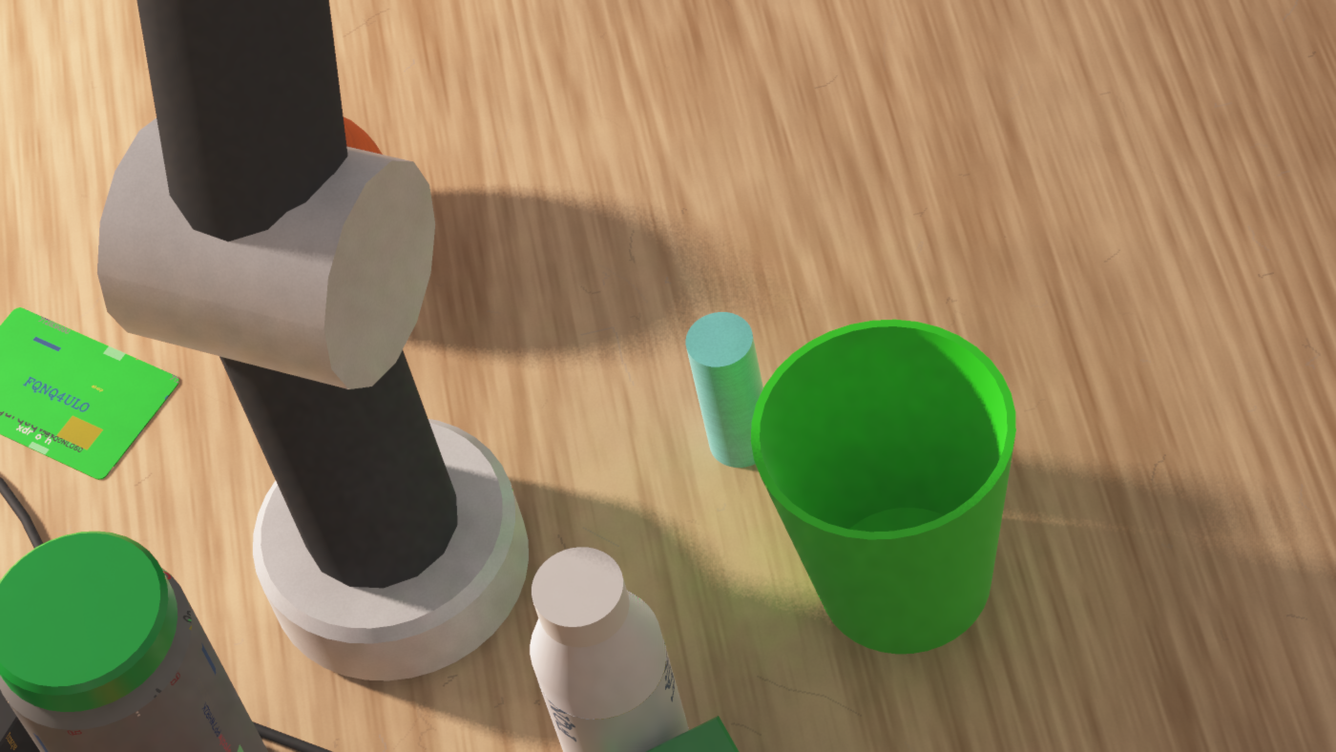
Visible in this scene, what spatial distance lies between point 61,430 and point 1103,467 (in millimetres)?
408

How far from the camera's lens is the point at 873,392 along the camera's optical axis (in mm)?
1043

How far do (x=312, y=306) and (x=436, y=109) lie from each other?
1.140 feet

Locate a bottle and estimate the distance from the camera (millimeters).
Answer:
[601, 658], 959 millimeters

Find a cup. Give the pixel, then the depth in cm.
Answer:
(890, 467), 107.2 cm

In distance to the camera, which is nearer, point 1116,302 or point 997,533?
point 997,533

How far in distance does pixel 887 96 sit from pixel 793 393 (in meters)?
0.225

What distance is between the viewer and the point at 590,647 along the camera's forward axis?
956 millimetres

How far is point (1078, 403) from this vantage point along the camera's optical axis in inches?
43.66

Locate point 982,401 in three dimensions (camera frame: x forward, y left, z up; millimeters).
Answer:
(1018, -108, -9)

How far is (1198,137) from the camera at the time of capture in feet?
3.851

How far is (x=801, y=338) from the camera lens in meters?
1.145

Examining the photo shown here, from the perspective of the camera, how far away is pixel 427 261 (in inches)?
38.03

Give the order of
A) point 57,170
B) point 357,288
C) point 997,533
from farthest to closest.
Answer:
point 57,170
point 997,533
point 357,288

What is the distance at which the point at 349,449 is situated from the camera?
3.263ft

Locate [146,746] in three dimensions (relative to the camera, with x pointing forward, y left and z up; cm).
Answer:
(96.1, 17.0, -12.1)

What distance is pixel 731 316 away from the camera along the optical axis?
1.073 metres

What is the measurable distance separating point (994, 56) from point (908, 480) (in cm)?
22.2

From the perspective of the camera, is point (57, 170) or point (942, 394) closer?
point (942, 394)
